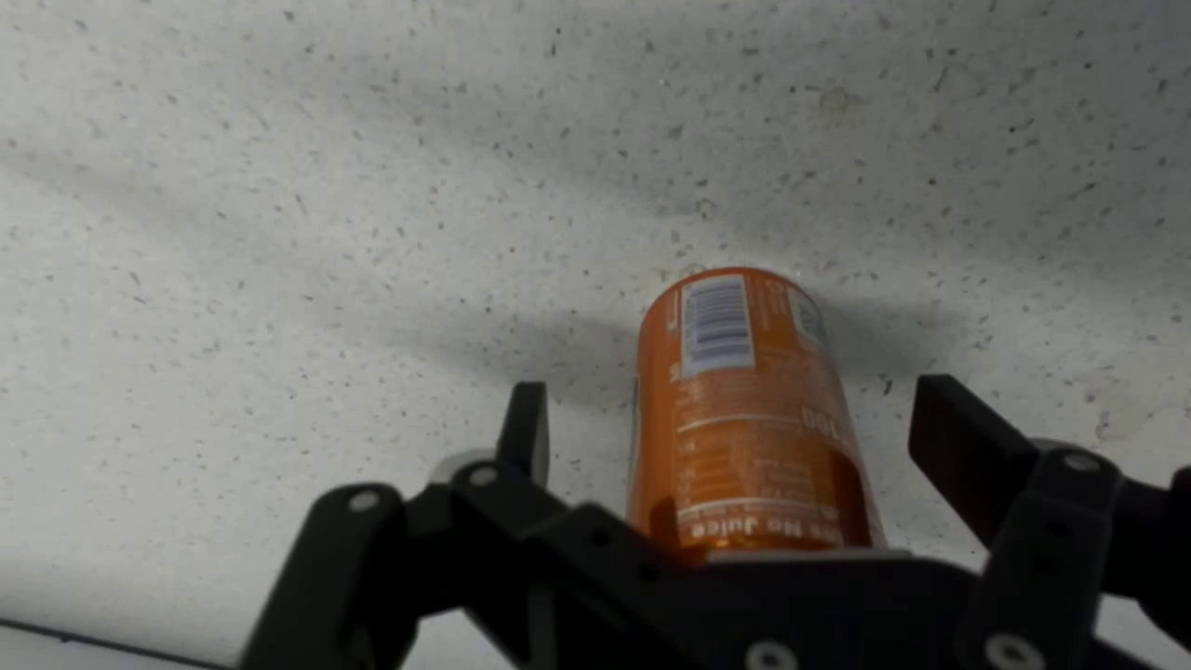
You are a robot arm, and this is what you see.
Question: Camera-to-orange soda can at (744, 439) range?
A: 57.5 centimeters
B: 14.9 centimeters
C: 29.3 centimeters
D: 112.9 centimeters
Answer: B

